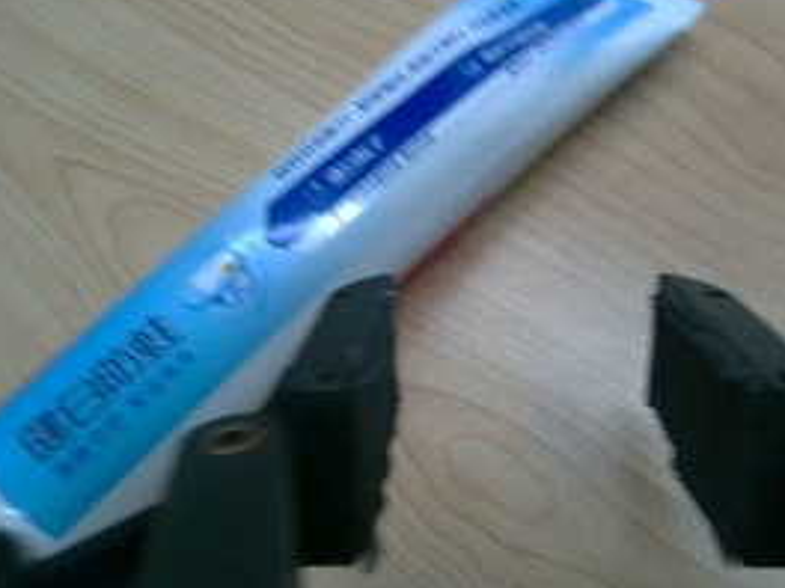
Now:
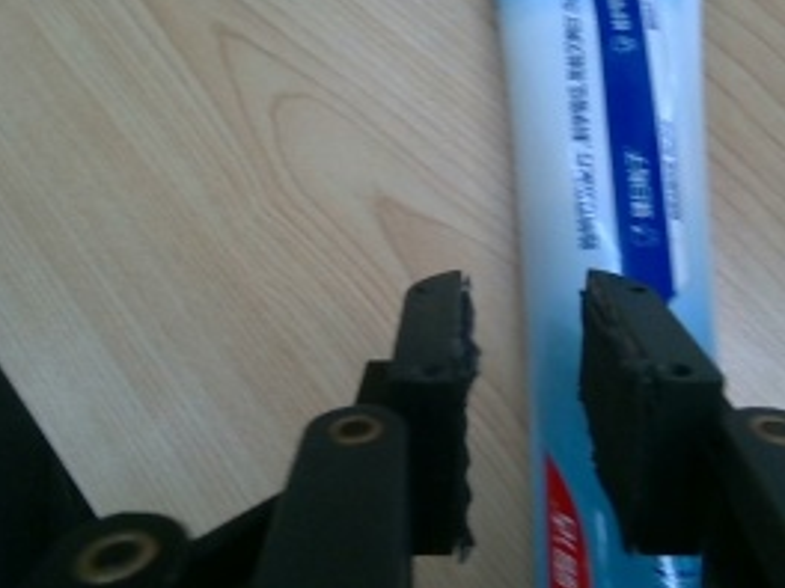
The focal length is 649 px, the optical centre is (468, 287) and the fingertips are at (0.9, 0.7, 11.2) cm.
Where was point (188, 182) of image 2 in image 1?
[30, 302]
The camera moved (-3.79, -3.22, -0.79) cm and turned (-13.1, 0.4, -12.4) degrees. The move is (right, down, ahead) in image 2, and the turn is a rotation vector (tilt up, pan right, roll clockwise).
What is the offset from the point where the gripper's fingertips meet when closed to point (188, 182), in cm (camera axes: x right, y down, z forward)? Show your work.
Match in image 1: (30, 302)
Lens distortion: small
Without the rotation = (30, 302) rotated by (13.1, -0.4, 12.4) degrees = (30, 52)
Parallax in x = 30 − 188 = -158 px
Pixels from centre = 30 − 468 = -438 px
Depth = (focal length × move right − pixels from centre × move ahead) ÷ parallax = (649 × (-3.79) − (-438) × (-0.79)) ÷ (-158) = (-2459.71 − 346.02) ÷ (-158) = -2805.73 ÷ (-158) = 17.8 cm
Right of the camera = (x − centre x) × depth ÷ focal length = (188 − 468) × 17.8 ÷ 649 = -7.7 cm
Down from the camera = (y − centre y) × depth ÷ focal length = (182 − 287) × 17.8 ÷ 649 = -2.9 cm
From the fingertips = (right, down, depth) − fingertips = (-7.7, -2.9, 17.8) − (0.9, 0.7, 11.2) = (-8.6, -3.6, 6.6) cm
Between the fingers? no
